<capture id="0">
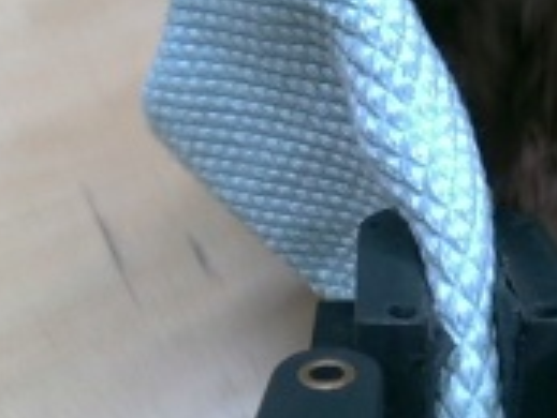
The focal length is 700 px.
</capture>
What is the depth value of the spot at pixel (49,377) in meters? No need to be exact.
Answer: 0.19 metres
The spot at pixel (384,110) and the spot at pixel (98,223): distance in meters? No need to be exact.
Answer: 0.14 metres
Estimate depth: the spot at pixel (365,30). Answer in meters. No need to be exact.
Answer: 0.09 metres
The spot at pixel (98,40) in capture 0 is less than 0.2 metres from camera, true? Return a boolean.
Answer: false
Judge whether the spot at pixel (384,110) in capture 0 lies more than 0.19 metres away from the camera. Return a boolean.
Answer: false
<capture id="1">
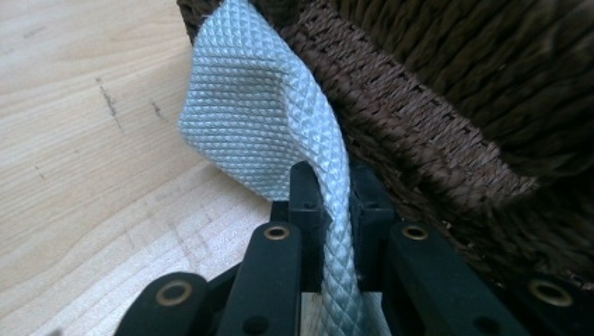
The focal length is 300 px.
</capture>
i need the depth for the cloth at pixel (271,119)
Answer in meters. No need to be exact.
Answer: 0.11 metres
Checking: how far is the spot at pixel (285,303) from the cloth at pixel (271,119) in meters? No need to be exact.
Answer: 0.07 metres
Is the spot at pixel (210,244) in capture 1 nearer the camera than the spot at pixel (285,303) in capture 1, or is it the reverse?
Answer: the spot at pixel (285,303) in capture 1
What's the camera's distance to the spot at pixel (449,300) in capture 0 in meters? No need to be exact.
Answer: 0.08 metres
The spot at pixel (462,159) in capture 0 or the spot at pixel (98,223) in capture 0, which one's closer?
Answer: the spot at pixel (462,159) in capture 0
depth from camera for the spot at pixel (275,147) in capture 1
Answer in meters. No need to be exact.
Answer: 0.12 metres
